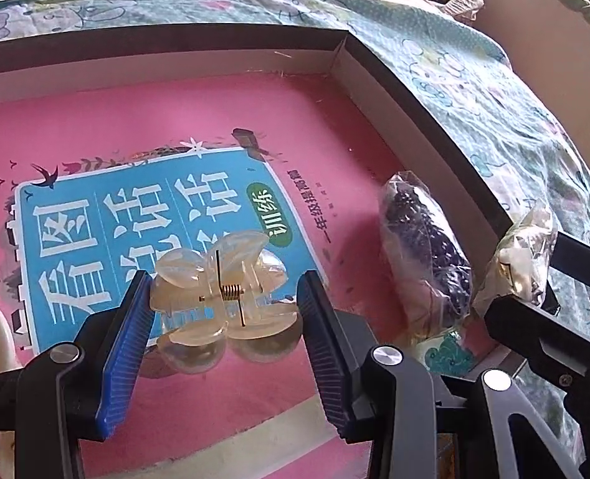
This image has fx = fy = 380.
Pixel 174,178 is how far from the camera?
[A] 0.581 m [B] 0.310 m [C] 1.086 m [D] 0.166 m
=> D
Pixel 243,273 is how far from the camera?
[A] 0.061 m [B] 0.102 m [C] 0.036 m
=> B
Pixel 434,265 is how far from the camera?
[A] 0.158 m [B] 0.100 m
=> A
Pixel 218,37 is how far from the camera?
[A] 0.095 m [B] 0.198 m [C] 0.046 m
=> B
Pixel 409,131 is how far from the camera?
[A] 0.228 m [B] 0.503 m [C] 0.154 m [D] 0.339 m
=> A
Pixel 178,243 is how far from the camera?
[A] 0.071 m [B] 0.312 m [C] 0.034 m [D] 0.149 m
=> D
